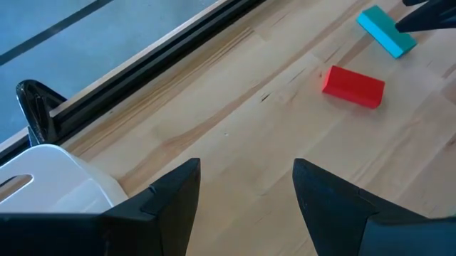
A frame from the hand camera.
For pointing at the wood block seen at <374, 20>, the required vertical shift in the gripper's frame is up.
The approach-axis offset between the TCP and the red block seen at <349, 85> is 16.1 centimetres.
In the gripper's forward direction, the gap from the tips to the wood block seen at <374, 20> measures 22.2 centimetres.
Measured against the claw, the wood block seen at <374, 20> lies right.
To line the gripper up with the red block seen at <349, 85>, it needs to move 12.2 centimetres to the right.
